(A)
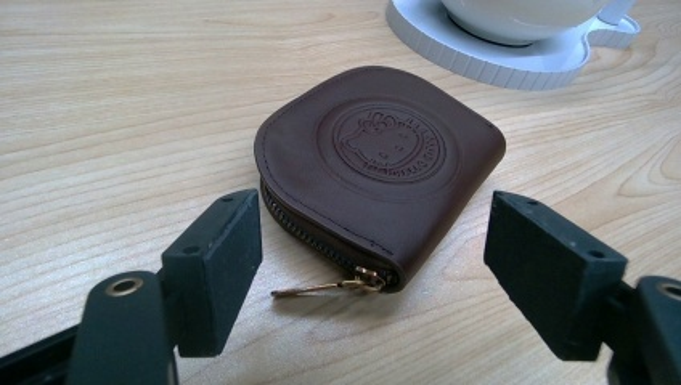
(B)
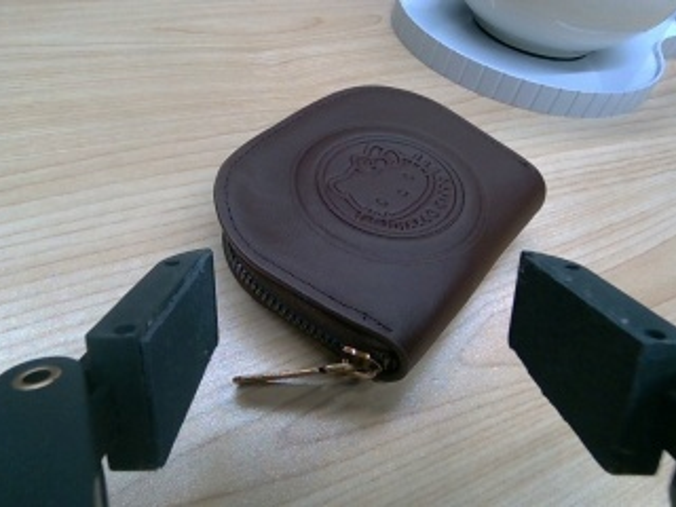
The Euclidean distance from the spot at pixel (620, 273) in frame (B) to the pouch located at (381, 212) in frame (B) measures 0.106 m.
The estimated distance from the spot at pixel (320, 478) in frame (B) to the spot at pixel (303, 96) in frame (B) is 0.173 m.
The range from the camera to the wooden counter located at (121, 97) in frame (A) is 0.180 m.
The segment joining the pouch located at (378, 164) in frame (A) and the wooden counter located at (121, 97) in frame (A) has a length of 0.140 m.
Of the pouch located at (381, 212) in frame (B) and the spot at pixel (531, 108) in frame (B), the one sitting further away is the spot at pixel (531, 108) in frame (B).
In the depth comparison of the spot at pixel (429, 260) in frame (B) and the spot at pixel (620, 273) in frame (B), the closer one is the spot at pixel (429, 260) in frame (B).
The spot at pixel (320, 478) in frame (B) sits 0.117 m from the camera.
